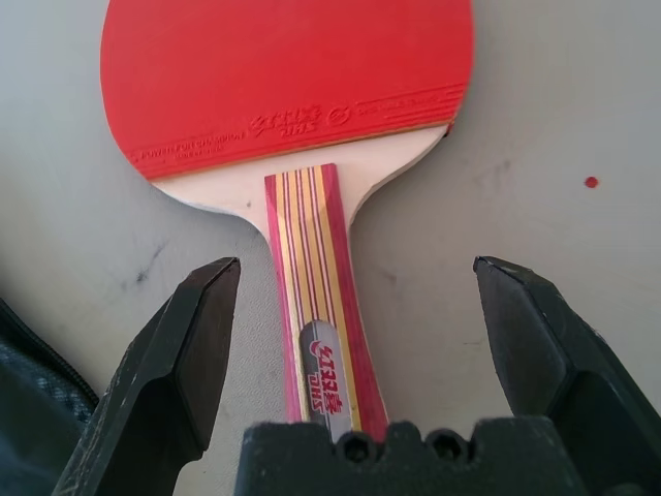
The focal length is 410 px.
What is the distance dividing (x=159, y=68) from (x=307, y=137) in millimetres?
68

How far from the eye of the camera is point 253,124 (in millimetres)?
150

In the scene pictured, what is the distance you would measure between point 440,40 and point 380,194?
0.059m

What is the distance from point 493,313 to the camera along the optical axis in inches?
4.27

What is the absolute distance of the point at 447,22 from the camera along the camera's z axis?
0.147 metres

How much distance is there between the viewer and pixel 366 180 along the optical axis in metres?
0.141

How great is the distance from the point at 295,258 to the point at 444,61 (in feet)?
0.292

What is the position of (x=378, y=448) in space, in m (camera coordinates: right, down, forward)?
(0.008, 0.031, 0.061)

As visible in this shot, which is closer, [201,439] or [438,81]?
[201,439]

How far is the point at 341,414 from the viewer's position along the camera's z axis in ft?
0.373

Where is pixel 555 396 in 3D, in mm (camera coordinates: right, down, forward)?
(45, 29, 79)

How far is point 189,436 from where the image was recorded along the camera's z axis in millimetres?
81

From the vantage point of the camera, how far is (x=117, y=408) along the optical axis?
0.219ft

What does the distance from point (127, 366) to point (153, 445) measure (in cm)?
1.5

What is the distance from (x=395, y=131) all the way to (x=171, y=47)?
3.80 inches

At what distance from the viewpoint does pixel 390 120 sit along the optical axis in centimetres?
14.4

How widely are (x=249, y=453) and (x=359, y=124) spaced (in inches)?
4.54

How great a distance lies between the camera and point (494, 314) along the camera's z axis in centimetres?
10.8

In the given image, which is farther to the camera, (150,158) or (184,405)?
(150,158)

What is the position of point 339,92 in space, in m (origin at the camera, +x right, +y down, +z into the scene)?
(0.005, -0.057, 0.148)

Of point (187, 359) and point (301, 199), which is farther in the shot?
point (301, 199)
